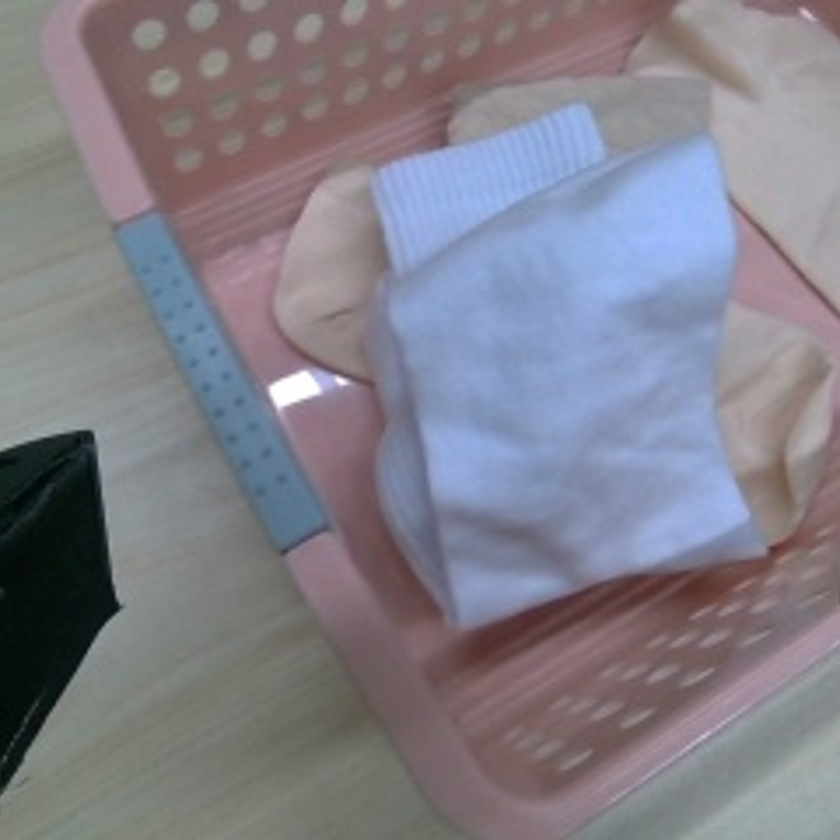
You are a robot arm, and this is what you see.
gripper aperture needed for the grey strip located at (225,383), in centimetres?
Roughly 1.1 centimetres
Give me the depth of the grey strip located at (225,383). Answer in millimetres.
Roughly 151 millimetres
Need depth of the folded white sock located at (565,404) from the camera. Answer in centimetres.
Roughly 18.4 centimetres
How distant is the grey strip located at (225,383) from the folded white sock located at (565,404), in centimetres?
Roughly 8.1 centimetres
